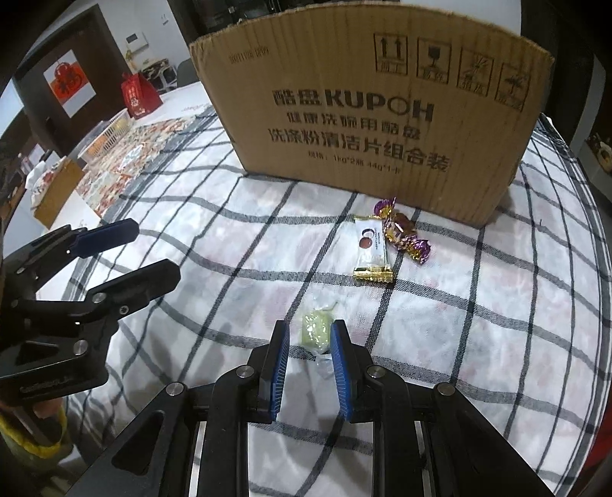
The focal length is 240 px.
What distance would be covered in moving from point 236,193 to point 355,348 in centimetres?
18.9

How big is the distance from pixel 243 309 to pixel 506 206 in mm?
250

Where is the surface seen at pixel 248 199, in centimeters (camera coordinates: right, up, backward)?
(-5.8, 6.1, -21.5)

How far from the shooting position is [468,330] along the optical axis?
0.416ft

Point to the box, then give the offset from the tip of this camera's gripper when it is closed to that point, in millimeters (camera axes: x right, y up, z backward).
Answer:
[363,114], offset (32, 127, 9)

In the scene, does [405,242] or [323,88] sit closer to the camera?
[323,88]

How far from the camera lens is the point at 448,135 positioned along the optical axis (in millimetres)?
104

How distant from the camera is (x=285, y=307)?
16.0 centimetres

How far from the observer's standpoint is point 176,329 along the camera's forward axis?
0.548ft

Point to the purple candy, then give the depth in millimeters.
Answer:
(402, 233), 154 millimeters

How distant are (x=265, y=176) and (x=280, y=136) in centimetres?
6.5

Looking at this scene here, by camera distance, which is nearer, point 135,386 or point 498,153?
point 498,153

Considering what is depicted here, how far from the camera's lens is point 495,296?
0.131 meters

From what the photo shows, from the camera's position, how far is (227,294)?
0.173 m

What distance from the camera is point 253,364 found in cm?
8.3

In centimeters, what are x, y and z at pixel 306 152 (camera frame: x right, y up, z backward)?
(-0.2, 8.8, -17.2)

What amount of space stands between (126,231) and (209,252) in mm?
78

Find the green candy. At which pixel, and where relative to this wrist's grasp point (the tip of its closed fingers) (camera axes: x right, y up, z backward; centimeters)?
(315,330), offset (0.2, -0.4, -1.0)

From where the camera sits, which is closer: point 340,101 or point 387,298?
point 340,101

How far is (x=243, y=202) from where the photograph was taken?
21.5cm

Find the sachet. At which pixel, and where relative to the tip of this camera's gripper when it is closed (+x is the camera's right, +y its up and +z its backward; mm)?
(371, 250), offset (41, 45, -27)
